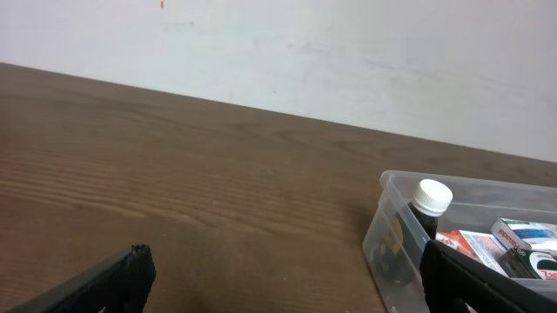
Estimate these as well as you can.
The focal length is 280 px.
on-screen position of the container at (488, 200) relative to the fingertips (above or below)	above
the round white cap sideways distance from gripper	5.3 in right
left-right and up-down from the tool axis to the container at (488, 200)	10.0 in right / 4.9 in down
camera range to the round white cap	9.8 in
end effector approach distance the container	8.4 in
